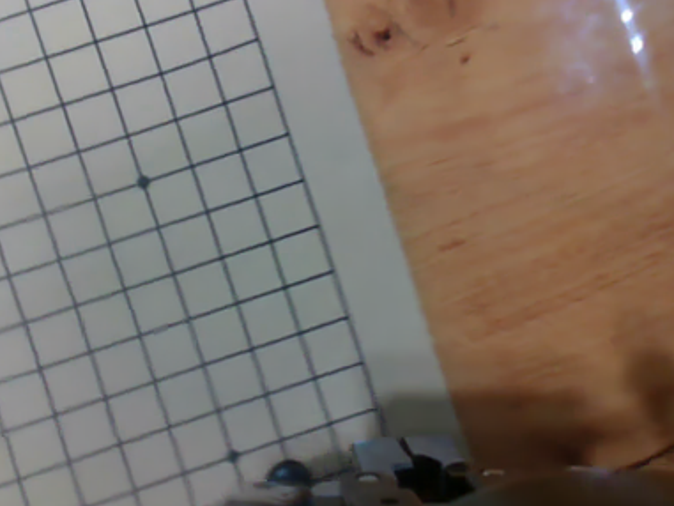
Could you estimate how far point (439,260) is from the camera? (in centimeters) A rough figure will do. 38
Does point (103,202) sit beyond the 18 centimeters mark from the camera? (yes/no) yes
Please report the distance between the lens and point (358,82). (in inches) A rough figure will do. 15
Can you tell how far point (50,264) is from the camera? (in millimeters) 359
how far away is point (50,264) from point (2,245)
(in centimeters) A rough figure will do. 2
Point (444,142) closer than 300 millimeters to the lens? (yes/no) no
